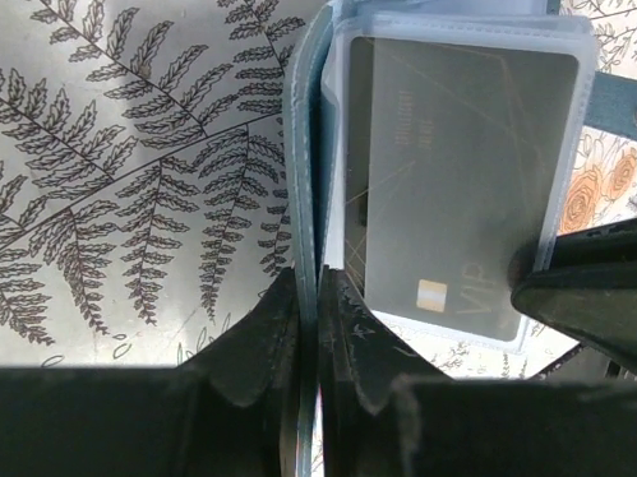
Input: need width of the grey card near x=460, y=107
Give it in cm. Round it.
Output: around 5 cm
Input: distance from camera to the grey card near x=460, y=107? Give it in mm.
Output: around 125 mm
